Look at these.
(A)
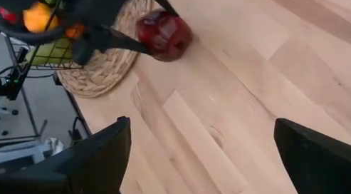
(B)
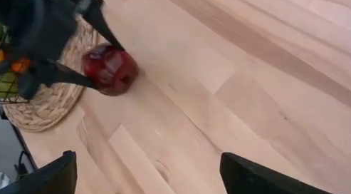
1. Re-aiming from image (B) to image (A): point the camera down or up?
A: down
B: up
A: down
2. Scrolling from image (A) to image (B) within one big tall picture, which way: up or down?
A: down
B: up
B: up
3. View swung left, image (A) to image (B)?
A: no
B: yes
A: no
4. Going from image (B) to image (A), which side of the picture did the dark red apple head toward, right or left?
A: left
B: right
B: right
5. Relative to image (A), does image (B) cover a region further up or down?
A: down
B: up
B: up
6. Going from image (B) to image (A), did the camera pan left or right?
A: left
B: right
A: left
